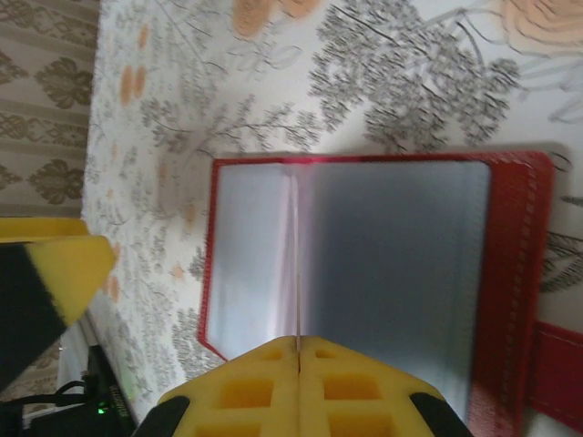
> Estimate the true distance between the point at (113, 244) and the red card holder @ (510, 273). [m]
That's roughly 0.368 m.
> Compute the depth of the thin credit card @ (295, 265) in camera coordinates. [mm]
It's about 149 mm away.
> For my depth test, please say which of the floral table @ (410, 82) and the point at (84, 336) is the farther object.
I'd go with the point at (84, 336).
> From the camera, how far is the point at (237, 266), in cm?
18.3 cm or so.
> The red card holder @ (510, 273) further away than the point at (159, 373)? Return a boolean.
false
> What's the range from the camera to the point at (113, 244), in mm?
Maybe 367 mm.
